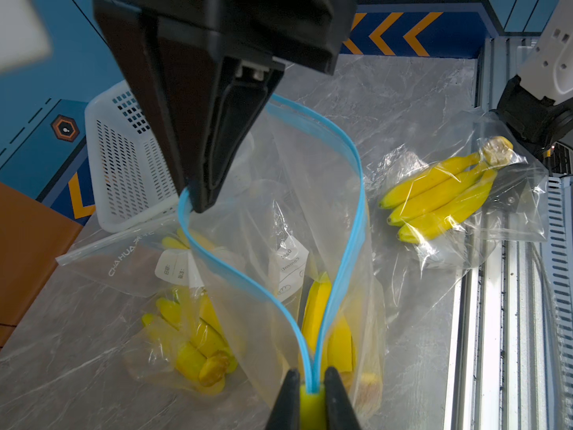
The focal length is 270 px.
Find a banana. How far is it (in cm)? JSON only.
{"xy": [436, 222], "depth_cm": 39.9}
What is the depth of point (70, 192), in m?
0.542
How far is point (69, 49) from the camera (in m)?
0.500
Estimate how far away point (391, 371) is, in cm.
35.4
